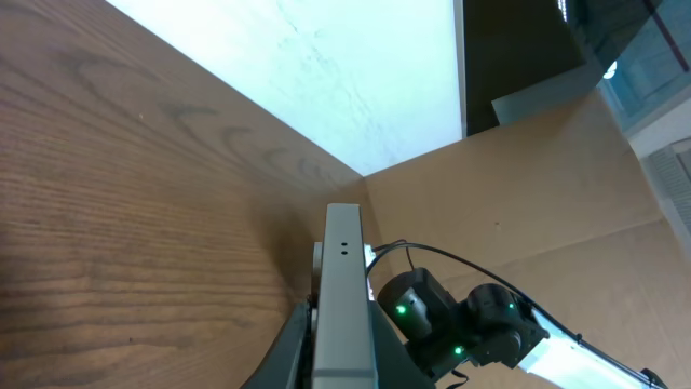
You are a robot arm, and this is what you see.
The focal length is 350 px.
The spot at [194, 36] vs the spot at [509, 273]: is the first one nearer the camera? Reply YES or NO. YES
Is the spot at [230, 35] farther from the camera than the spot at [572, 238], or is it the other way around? the spot at [572, 238]
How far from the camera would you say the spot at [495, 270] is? ~1066 millimetres
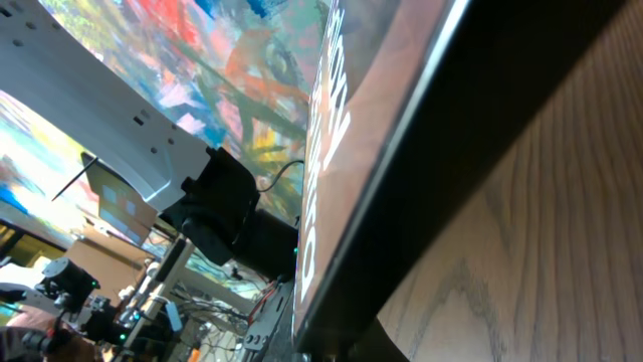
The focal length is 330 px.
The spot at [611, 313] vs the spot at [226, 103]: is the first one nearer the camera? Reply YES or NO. YES
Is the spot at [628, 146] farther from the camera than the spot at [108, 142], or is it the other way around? the spot at [108, 142]
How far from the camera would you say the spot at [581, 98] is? ~205 millimetres
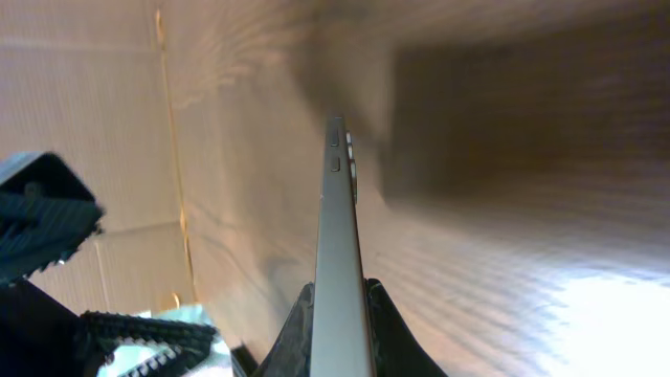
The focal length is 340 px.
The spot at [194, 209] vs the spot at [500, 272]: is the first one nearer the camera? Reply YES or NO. NO
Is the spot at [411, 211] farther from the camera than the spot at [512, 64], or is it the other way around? the spot at [411, 211]
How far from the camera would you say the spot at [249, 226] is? ~415 millimetres
